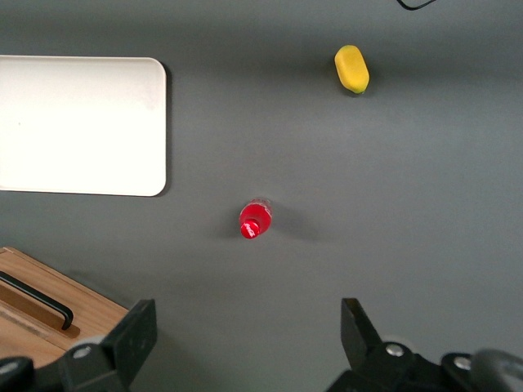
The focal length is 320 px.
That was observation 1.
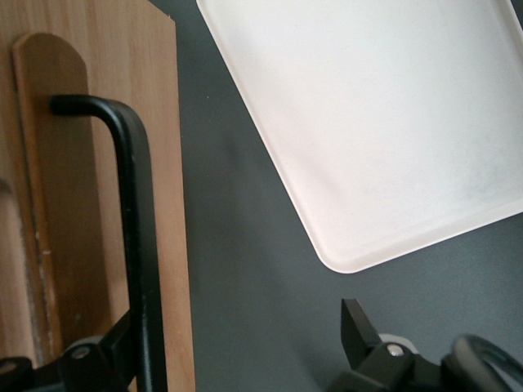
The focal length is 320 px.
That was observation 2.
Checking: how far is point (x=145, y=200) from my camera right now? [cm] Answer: roughly 12 cm
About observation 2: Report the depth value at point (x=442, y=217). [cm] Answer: roughly 34 cm
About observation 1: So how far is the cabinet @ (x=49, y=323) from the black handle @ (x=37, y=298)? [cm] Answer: roughly 5 cm
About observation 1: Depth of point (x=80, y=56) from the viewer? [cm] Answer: roughly 61 cm
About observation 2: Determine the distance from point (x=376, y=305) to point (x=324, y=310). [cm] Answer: roughly 6 cm
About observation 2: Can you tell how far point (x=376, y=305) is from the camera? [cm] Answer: roughly 38 cm
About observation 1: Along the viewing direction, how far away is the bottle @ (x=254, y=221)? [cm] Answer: roughly 46 cm
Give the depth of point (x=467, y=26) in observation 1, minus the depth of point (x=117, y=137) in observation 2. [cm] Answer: 46 cm
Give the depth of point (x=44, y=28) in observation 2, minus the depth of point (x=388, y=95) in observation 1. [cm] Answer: -47 cm
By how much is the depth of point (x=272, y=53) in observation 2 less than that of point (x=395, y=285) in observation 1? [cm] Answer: 29 cm
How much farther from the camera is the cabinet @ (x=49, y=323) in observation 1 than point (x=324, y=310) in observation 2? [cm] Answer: 15 cm
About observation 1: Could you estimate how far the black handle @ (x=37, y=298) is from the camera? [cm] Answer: roughly 55 cm
